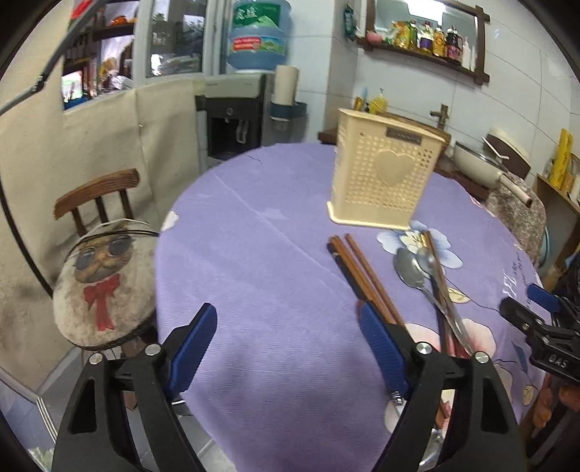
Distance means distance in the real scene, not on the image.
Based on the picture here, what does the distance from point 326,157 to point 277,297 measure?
44.9cm

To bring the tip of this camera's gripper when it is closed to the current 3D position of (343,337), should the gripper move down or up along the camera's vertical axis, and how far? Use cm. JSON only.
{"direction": "down", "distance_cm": 4.6}

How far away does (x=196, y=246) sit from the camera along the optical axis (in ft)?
0.83

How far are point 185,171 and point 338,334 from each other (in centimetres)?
102.3

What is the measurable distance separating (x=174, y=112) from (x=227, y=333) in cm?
95.8

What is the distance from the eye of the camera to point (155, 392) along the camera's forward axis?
1.80 inches

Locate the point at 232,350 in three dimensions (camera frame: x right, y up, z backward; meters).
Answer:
(-0.046, -0.086, -0.161)

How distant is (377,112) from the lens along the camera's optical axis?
0.81 metres

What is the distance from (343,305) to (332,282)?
0.03 metres

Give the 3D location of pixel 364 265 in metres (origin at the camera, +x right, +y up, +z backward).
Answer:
(0.086, -0.024, -0.246)

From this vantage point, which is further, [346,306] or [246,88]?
[246,88]

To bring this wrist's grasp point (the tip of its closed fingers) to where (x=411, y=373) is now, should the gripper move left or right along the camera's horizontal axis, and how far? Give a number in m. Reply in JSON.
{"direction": "right", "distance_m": 0.043}

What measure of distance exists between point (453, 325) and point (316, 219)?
0.747 feet

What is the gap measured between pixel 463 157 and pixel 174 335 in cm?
101.0

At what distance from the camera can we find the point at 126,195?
0.44 meters

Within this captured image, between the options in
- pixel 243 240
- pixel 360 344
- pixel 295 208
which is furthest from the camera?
pixel 295 208

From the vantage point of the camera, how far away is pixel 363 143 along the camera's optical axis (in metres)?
0.24

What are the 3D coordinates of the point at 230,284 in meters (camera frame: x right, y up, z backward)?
(-0.060, -0.040, -0.215)

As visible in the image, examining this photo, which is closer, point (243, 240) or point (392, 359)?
point (392, 359)

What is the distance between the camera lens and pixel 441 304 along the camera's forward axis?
0.20m

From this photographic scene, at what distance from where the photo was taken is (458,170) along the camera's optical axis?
2.413 feet

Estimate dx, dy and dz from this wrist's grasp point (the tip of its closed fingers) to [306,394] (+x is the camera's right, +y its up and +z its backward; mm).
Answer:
(12, -76, -7)

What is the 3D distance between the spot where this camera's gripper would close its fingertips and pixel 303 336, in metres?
0.07

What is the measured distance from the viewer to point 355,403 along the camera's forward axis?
131 millimetres

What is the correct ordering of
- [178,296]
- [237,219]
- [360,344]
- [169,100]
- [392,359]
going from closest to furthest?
1. [392,359]
2. [360,344]
3. [178,296]
4. [237,219]
5. [169,100]

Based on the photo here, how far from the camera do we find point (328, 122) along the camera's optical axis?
3.119 ft

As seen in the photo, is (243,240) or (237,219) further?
(237,219)
